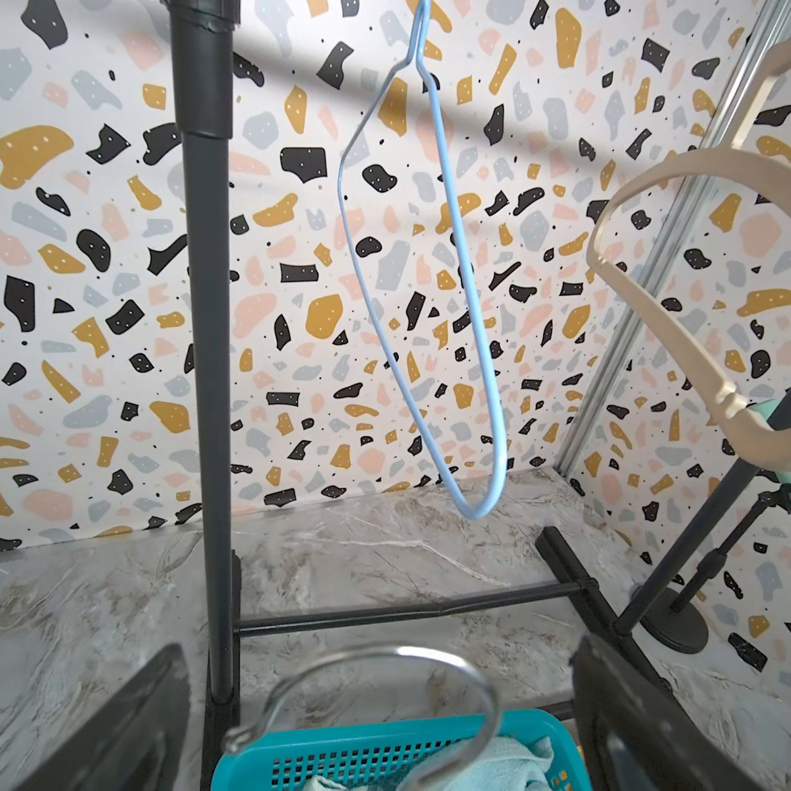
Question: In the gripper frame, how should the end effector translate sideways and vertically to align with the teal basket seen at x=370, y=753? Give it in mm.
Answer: To line the gripper up with the teal basket seen at x=370, y=753 in its own frame, it should move 7 mm left and 382 mm down.

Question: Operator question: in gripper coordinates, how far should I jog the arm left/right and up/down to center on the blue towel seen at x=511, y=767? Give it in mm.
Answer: To line the gripper up with the blue towel seen at x=511, y=767 in its own frame, it should move 126 mm right and 380 mm down.

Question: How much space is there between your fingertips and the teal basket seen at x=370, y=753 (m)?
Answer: The gap between the jaw tips and the teal basket seen at x=370, y=753 is about 0.423 m.

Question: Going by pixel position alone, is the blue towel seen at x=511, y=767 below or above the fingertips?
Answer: In the camera image, the blue towel seen at x=511, y=767 is below the fingertips.

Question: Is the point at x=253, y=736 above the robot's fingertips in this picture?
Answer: No.

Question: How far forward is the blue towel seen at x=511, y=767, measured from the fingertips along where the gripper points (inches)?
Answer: Measured along the approach axis, the fingertips are short of the blue towel seen at x=511, y=767 by 6.6 in.

